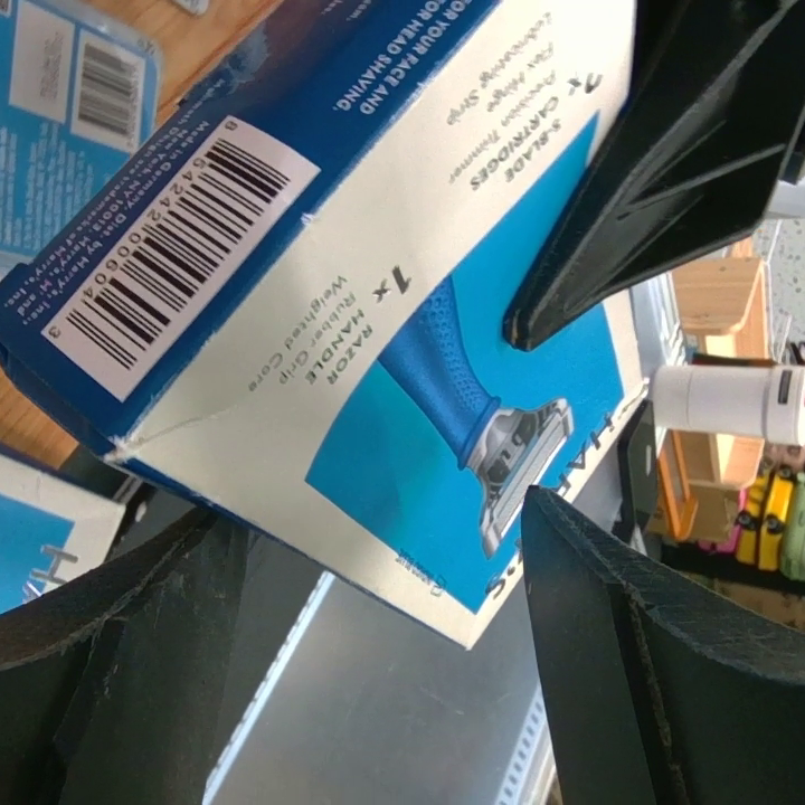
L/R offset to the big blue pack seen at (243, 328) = Left by 21 mm.
